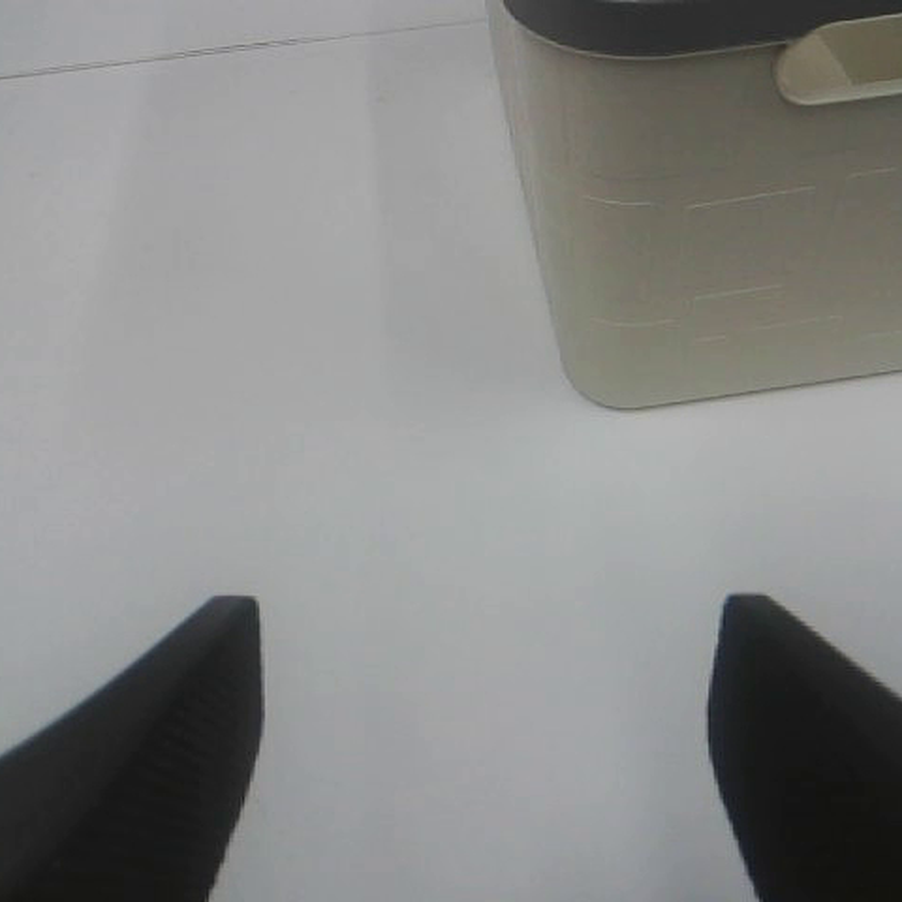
Based on this wrist cam shot, is the beige bin at (788,243) left of where the TCP is now?
a. No b. Yes
a
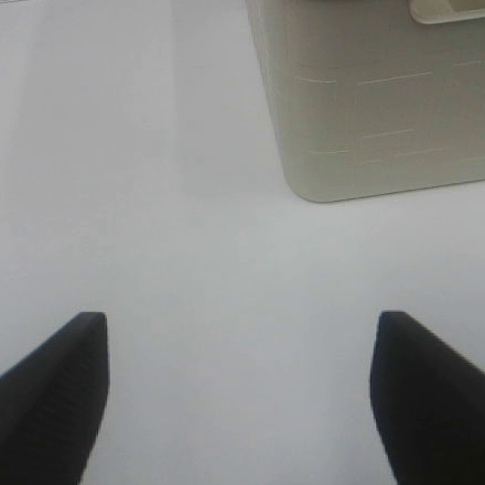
Based on this wrist cam shot, is the beige basket at (416,85) left of where the TCP is now?
a. Yes b. No
b
